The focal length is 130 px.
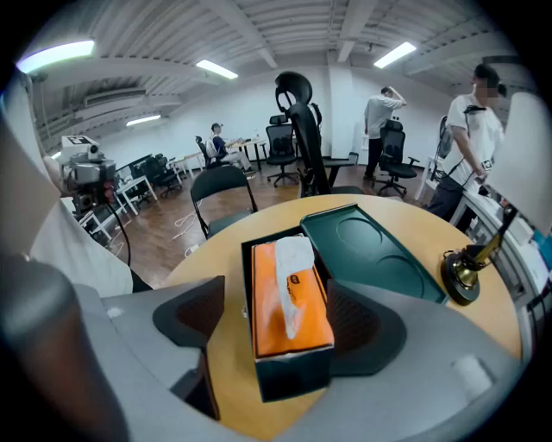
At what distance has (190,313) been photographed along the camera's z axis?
0.04 metres

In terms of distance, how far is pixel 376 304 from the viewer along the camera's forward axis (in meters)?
0.04

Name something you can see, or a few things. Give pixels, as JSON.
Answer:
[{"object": "white tissue", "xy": [293, 258]}, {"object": "round wooden table", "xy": [216, 370]}, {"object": "brass ornament", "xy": [466, 271]}, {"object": "orange tissue pack", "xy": [297, 306]}, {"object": "dark green tissue box", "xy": [289, 367]}]

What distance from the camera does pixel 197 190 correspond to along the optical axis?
2.634 feet

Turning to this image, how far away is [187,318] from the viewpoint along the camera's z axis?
0.04 metres

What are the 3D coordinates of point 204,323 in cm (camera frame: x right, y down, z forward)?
(-3.9, 5.7, 5.4)

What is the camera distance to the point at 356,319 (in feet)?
0.16

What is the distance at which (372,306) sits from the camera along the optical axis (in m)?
0.04

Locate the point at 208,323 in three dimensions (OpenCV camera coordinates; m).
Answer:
(-0.039, 0.060, 0.057)

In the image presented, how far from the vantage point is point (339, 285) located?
64 mm

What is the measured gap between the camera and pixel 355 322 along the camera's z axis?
0.158 ft
